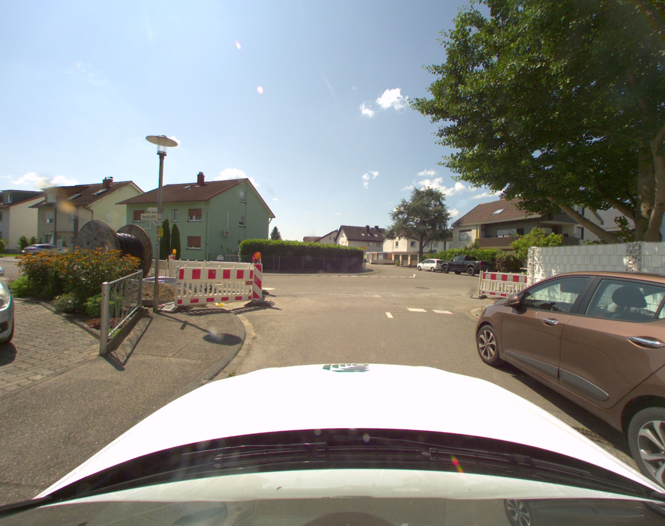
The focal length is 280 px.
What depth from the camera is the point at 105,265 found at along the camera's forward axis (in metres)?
6.51

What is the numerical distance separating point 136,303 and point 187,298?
1.22m

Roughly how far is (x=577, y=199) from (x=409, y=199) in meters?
41.8

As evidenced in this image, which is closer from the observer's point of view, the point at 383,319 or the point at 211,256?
the point at 383,319

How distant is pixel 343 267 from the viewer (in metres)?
26.9

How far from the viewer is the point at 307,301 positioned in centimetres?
922

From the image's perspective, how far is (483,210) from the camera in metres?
41.6

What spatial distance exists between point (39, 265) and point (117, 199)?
3710 cm

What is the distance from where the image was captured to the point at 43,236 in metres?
38.4

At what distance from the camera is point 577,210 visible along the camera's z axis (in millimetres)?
6508

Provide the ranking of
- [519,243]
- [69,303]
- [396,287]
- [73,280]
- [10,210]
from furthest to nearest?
[10,210], [519,243], [396,287], [73,280], [69,303]

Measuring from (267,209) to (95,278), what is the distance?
3060 cm

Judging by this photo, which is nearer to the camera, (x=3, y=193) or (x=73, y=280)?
(x=73, y=280)

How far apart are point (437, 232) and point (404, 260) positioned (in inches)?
561

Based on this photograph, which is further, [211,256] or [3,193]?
[3,193]

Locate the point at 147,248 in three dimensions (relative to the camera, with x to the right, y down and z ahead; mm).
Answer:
(-7297, -552, 11427)

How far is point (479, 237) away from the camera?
125 feet

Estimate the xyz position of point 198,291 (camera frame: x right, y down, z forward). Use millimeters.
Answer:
(-4364, 921, 9393)

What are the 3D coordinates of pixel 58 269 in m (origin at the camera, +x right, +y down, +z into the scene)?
(-6.53, 0.15, 7.01)

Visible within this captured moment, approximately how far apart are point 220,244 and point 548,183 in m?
28.3

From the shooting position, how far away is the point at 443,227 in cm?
4295

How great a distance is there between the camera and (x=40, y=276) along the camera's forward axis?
773 centimetres

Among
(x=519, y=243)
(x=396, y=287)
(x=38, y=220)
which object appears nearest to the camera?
(x=396, y=287)
